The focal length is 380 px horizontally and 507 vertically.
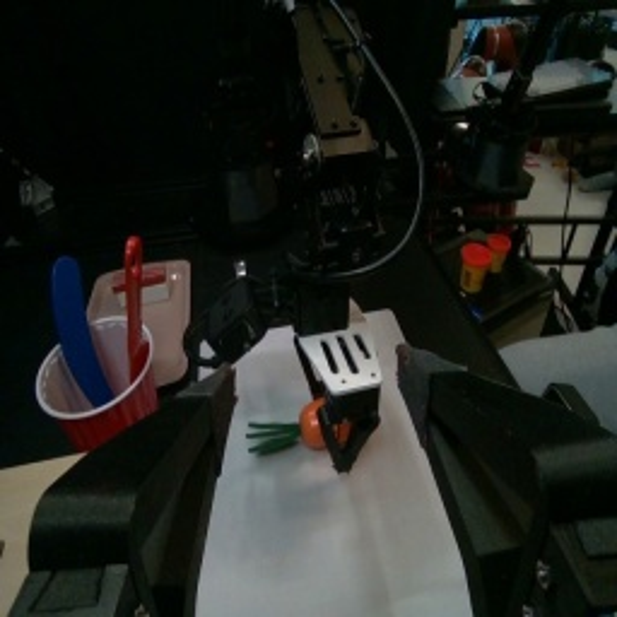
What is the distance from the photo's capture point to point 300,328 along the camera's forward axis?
310 millimetres

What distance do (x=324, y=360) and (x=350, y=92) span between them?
6.21 inches

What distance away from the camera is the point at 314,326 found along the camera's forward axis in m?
0.311

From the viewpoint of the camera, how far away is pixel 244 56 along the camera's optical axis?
1.531 feet

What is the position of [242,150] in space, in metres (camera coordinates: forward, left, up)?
(0.499, 0.089, 0.160)

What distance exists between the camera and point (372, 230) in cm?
27.8

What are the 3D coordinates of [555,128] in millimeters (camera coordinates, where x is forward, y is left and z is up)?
(857, -563, 314)

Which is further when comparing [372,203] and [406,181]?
[406,181]

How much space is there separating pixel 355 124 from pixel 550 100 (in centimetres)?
80.8

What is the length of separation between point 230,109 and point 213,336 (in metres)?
0.271

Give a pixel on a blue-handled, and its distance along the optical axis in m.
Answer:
(78, 326), 0.349 m

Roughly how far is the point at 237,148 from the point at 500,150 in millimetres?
482

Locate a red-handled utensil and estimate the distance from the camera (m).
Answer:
[136,297], 0.351 m

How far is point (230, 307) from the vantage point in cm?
31.0

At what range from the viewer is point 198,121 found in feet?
2.248

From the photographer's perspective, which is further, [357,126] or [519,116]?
[519,116]

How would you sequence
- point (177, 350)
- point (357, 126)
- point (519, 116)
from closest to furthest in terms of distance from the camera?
point (357, 126) < point (177, 350) < point (519, 116)

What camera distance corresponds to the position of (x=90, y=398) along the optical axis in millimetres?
371

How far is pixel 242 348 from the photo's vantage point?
31.4 cm
